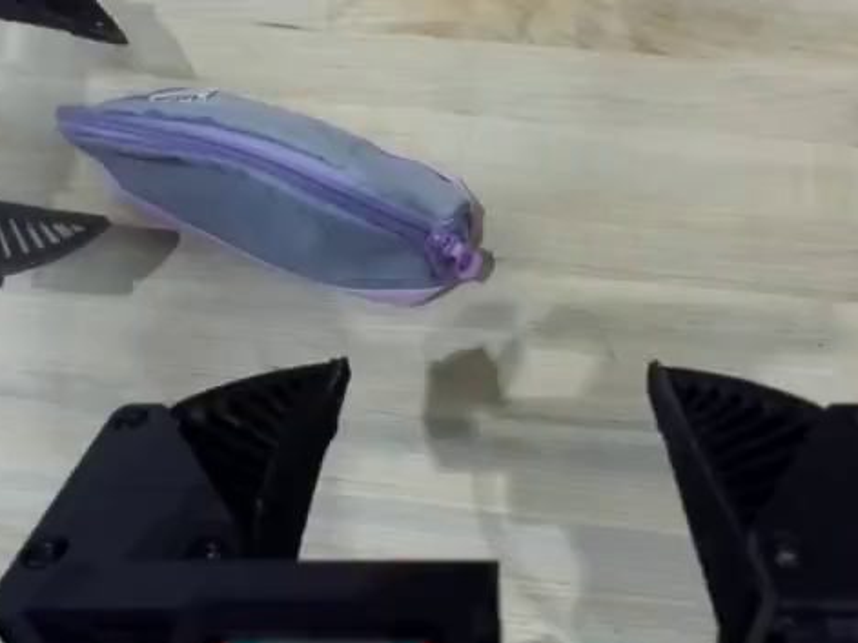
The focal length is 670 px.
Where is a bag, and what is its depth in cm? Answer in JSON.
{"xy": [221, 163], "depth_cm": 32.4}
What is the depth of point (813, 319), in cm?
39.0
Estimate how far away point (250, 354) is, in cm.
40.8
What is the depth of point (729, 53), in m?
0.40
